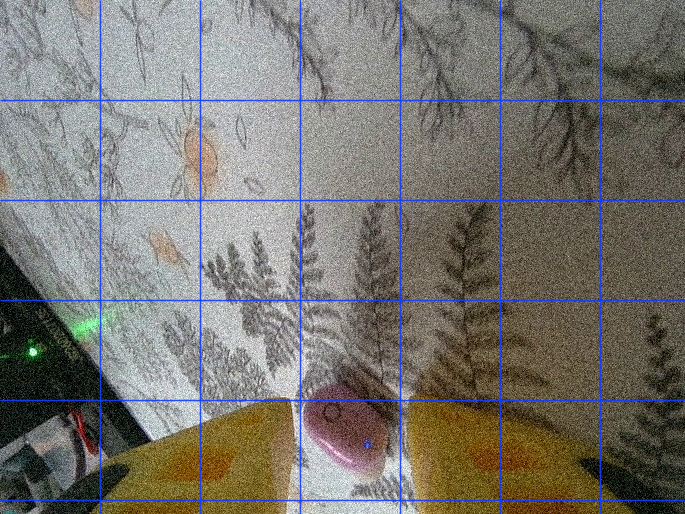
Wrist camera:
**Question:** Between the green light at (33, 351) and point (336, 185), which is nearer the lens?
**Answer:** point (336, 185)

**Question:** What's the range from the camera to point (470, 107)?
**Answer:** 6.2 centimetres

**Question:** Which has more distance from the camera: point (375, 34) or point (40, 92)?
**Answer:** point (40, 92)

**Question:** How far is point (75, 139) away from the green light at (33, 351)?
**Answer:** 17.5 centimetres

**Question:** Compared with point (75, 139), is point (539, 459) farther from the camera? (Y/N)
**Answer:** N

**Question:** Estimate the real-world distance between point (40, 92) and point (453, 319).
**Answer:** 16.3 centimetres

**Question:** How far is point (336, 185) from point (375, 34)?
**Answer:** 2.8 centimetres

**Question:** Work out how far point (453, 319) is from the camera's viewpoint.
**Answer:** 7.9 centimetres

